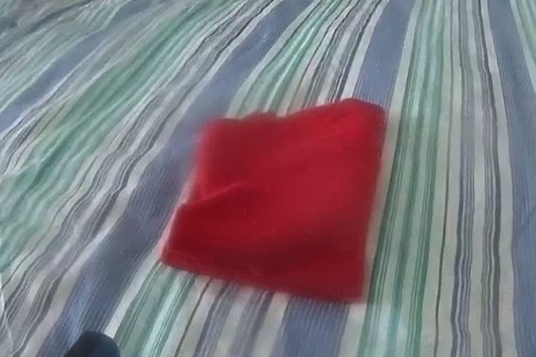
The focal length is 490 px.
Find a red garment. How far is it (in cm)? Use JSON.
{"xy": [275, 213], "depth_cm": 45.0}
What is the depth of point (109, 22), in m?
0.825
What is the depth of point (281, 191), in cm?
47.6
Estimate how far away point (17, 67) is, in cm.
71.7
